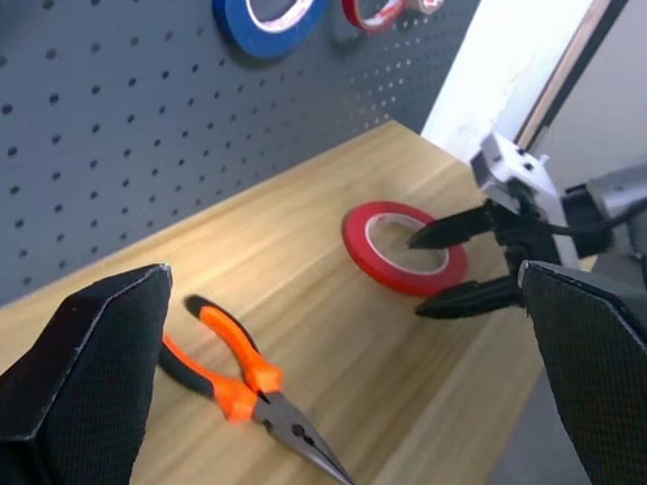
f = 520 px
farthest of the spot at [591, 413] and the spot at [179, 201]: spot at [179, 201]
more distant of the spot at [639, 179] / the spot at [228, 468]: spot at [639, 179]
the spot at [278, 445] camera depth (mm): 310
range to the spot at [352, 16] (mm): 389
true distance the spot at [278, 445] to the spot at [543, 266] (mm): 251
the spot at [179, 201] ↔ the spot at [639, 179] distance (mm): 330
the spot at [352, 16] → the spot at [228, 468] length (mm): 327
the spot at [543, 266] depth from viewpoint (mm): 101
